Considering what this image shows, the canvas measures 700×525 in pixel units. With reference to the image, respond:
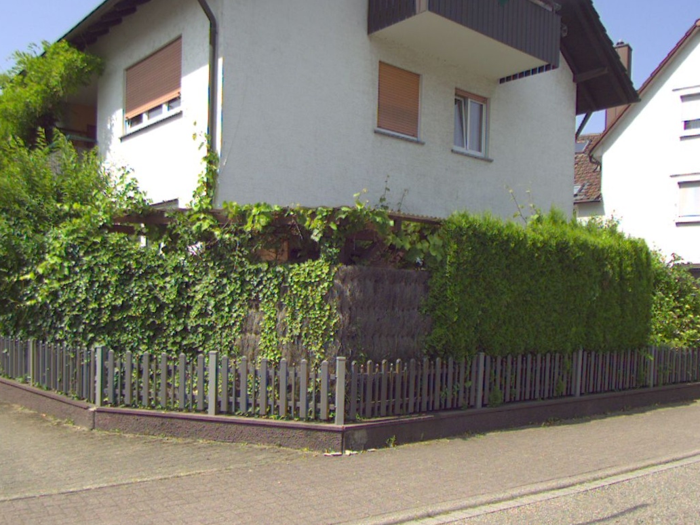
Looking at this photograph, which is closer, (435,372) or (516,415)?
(435,372)

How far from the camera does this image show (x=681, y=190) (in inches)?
846

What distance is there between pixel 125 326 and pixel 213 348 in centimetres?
136

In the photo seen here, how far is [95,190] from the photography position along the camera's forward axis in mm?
8510

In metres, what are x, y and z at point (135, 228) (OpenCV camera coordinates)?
(-3.07, -0.47, 9.43)

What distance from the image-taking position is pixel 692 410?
10.4 m

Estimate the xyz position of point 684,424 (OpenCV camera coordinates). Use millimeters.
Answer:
(4434, 2091, 9129)

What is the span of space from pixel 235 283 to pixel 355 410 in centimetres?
199

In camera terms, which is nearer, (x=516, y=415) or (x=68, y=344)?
(x=68, y=344)

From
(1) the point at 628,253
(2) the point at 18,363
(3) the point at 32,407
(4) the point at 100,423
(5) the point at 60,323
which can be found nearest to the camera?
(4) the point at 100,423

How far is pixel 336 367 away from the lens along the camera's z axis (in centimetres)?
683

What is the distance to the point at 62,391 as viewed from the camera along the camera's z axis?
8243 millimetres

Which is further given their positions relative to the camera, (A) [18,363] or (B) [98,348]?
(A) [18,363]

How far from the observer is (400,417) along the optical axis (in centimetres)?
736

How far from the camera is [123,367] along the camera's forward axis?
7.52m

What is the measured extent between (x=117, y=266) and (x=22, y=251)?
62.8 inches

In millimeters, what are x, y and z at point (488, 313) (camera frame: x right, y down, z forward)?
(1717, 612, 8461)

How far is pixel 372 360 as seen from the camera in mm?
7427

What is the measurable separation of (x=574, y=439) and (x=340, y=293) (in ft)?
10.6

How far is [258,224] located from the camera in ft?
24.8

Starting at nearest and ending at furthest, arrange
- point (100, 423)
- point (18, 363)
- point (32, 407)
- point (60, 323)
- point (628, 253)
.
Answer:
point (100, 423), point (60, 323), point (32, 407), point (18, 363), point (628, 253)

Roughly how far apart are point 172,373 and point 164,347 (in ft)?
1.09

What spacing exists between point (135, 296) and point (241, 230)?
167 cm
